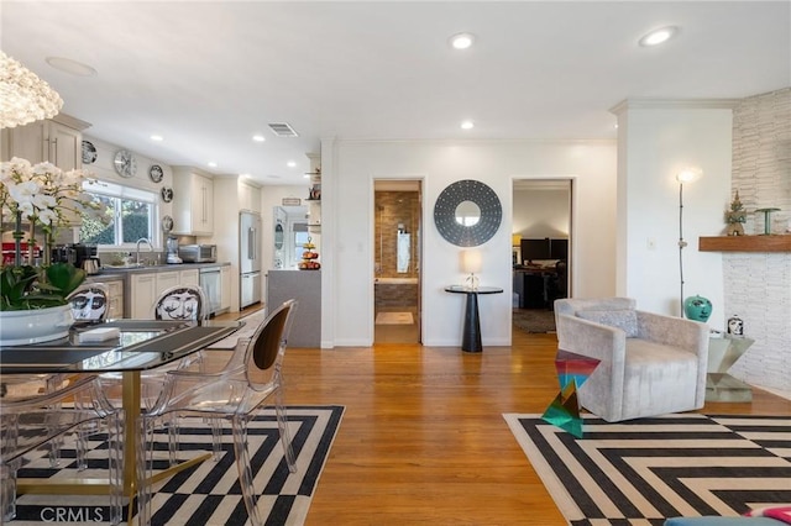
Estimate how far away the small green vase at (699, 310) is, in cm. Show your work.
Edge pixels: (683, 309), (712, 309)
Actual size ≈ 25.1 cm
Size in pixels = 712 − 683 = 29 px
Focal length ≈ 380 px
Depth = focal length × actual size ÷ size in pixels = 380 × 25.1 ÷ 29 = 328.9 cm
